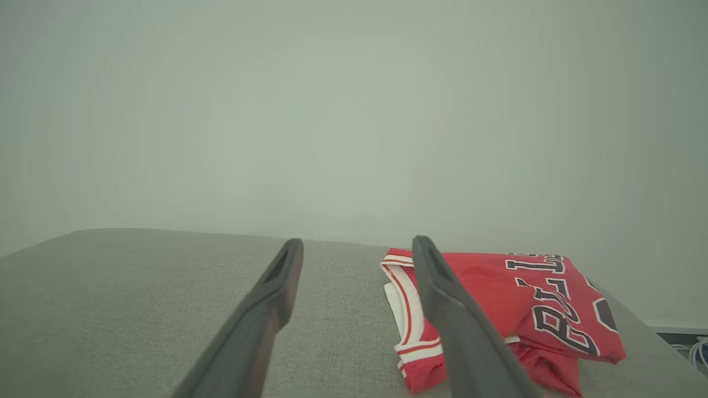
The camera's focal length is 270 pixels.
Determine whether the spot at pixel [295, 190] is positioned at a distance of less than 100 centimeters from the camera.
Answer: Yes
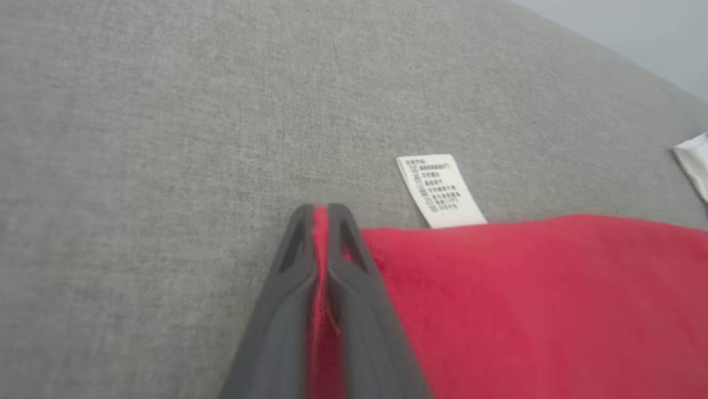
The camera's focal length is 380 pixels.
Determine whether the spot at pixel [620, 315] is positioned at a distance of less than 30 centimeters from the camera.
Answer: Yes
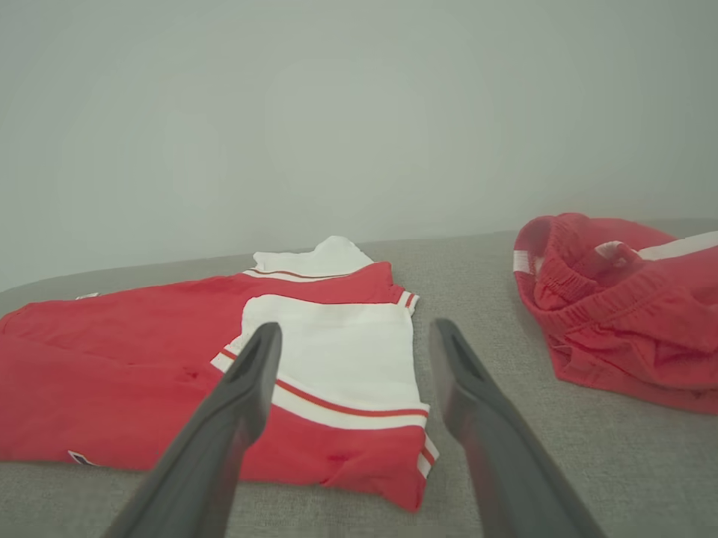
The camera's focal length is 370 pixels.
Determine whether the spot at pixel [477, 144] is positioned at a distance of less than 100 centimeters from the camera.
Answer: Yes
